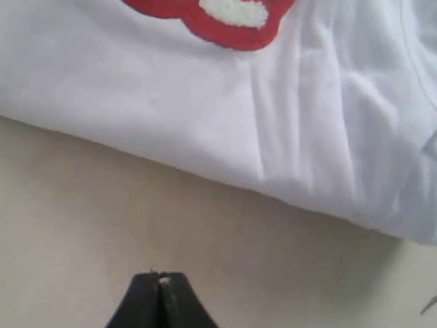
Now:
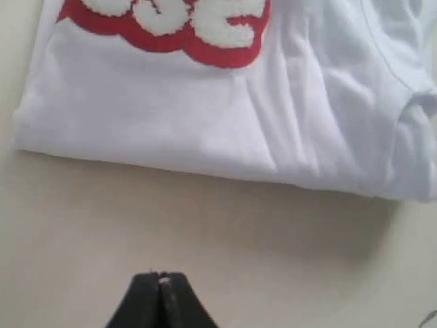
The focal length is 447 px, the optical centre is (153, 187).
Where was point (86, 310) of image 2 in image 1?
[47, 302]
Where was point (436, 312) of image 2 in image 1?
out of view
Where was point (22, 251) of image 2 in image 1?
out of view
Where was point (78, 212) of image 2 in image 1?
[37, 189]
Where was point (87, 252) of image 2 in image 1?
[48, 235]
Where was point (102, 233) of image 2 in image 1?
[65, 213]
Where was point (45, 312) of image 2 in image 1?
out of view
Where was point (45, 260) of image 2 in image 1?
out of view
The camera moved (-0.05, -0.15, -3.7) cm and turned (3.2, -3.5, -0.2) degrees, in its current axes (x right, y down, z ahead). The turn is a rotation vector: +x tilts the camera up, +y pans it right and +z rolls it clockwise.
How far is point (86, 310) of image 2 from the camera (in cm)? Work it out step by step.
Match in image 1: (47, 302)
Lens distortion: small
Without the rotation = (47, 302) rotated by (-3.2, 3.5, 0.2) degrees = (74, 327)
Parallax in y = 327 − 310 = 17 px
Pixels from centre = 327 − 187 = 140 px
Depth = (focal length × move down − pixels from centre × move ahead) ÷ parallax = (447 × (-0.15) − 140 × (-3.7)) ÷ 17 = (-67.05 − (-518)) ÷ 17 = 450.95 ÷ 17 = 26.5 cm
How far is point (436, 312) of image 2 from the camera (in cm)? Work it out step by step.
Match in image 1: out of view, so can't triangulate
Depth ≈ 24.8 cm
